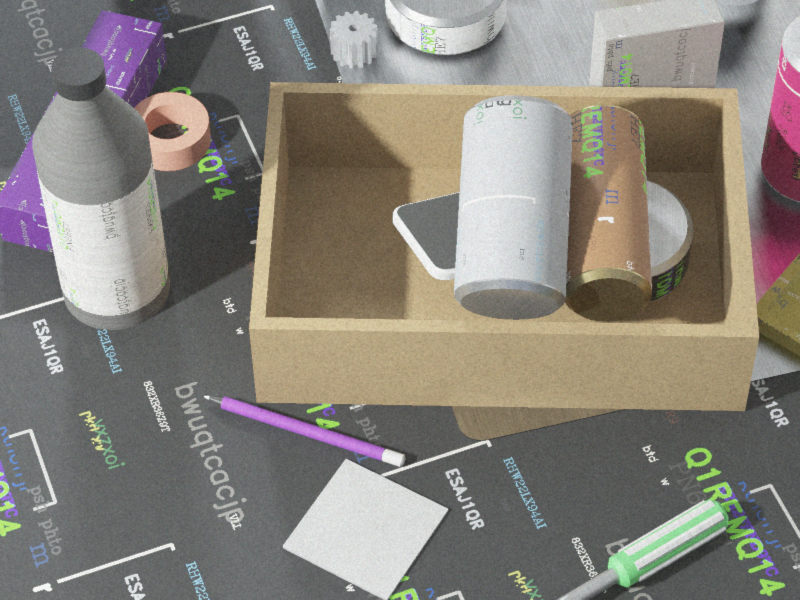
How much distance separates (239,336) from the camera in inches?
55.61

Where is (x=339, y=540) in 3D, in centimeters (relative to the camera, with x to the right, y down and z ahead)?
(-3.6, 14.2, 131.6)

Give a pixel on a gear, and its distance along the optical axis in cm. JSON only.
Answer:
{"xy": [353, 39], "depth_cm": 153.8}

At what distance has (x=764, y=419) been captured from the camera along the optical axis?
53.92 inches

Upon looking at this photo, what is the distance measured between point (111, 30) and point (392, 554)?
1.451 feet

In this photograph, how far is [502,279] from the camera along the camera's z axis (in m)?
1.294

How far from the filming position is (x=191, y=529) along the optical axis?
1325 millimetres

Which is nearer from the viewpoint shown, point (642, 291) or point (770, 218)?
point (642, 291)

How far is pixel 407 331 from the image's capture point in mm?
1318

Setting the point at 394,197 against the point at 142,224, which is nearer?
the point at 142,224

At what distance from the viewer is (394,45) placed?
1567mm

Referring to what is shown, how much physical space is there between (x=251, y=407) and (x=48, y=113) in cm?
21.8

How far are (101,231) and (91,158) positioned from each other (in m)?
0.058

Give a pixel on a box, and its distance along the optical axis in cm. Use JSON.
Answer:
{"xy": [657, 45], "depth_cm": 146.6}

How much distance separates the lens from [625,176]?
1.359m

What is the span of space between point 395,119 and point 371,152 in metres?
0.036

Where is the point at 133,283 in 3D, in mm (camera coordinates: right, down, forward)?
(-165, -10, 1387)

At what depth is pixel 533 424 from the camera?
1.367 meters

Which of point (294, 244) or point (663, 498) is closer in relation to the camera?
point (663, 498)
